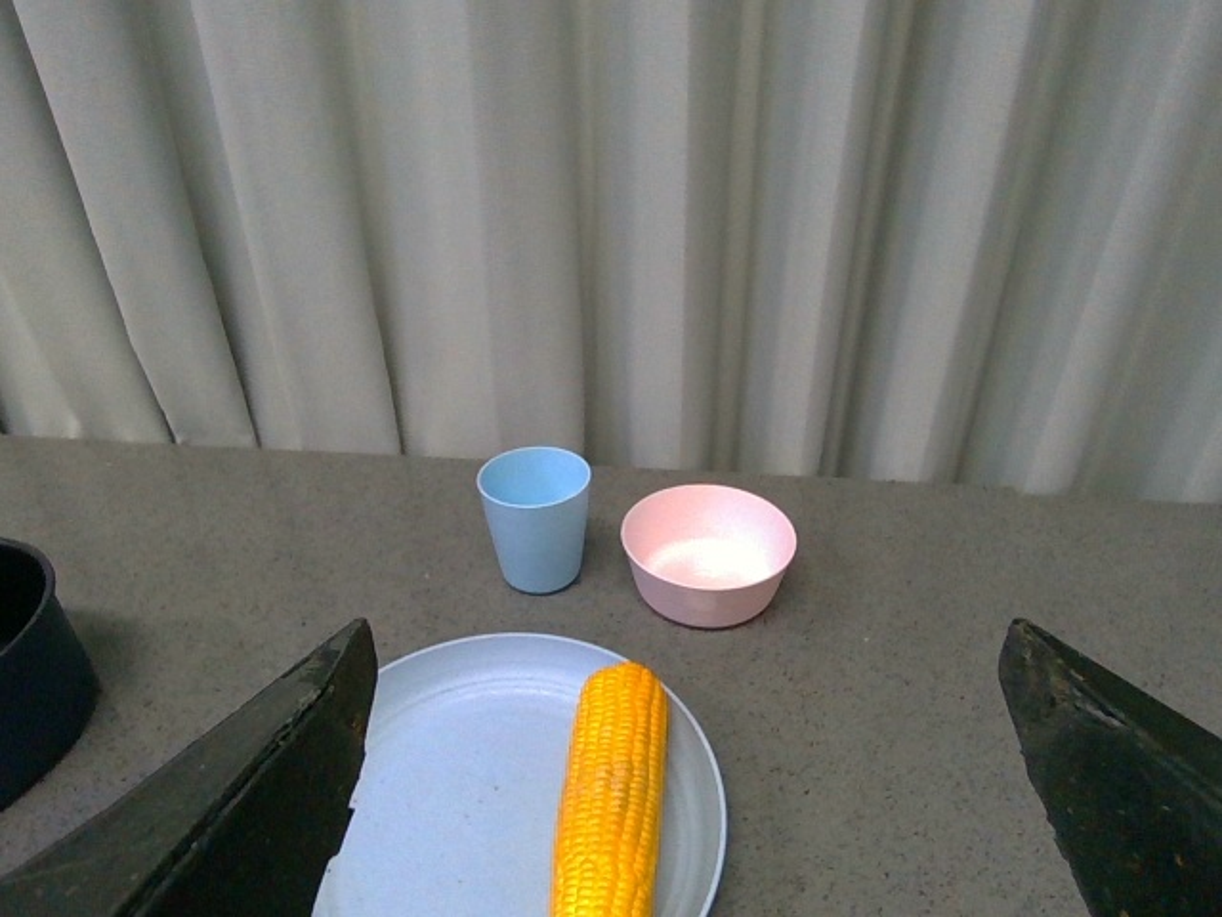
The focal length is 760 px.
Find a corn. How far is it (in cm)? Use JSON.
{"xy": [608, 830], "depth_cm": 32.7}
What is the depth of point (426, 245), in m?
0.615
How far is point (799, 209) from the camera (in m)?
0.583
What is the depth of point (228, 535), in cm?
60.6
